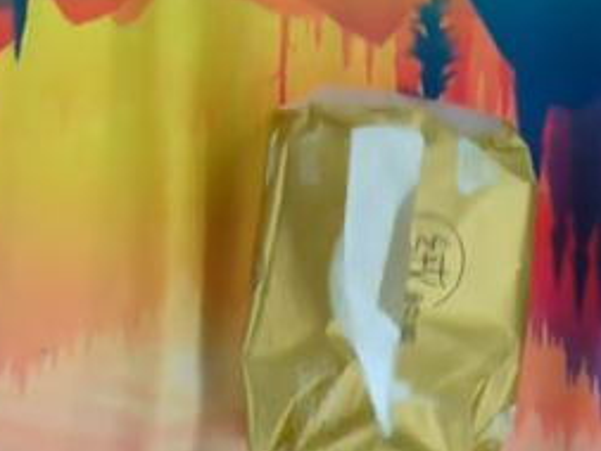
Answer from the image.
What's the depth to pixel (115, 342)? About 422 millimeters from the camera.
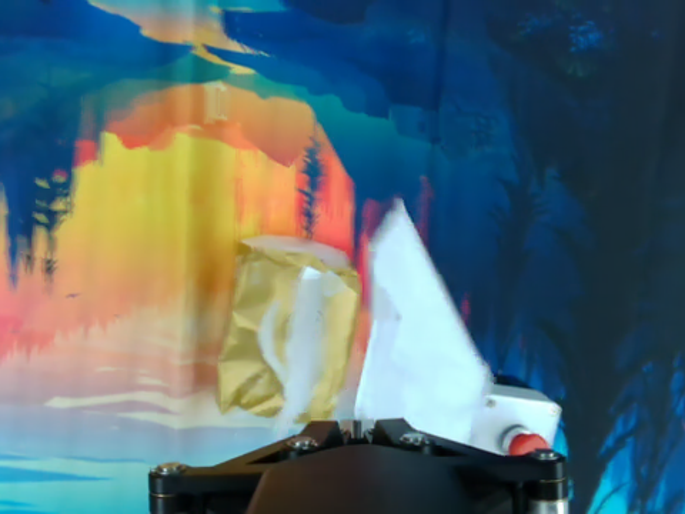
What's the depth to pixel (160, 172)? About 492 millimeters from the camera.
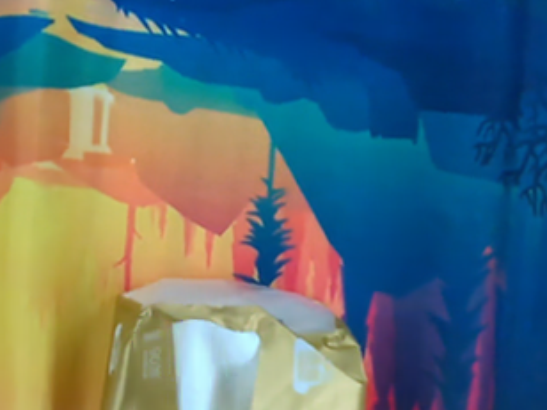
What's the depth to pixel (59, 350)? About 323 millimeters from the camera.
